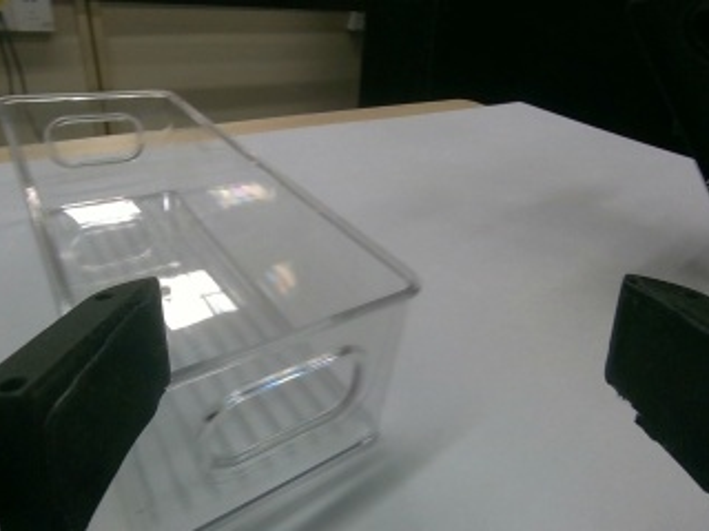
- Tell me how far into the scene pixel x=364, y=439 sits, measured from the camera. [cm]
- Maybe 18.7 cm.
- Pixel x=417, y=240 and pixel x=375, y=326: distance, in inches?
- Around 7.7 in.
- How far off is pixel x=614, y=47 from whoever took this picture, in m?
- 1.063 m or so.
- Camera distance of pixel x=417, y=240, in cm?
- Roughly 33.8 cm.
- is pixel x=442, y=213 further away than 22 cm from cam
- yes
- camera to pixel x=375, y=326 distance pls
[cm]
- Approximately 14.9 cm.
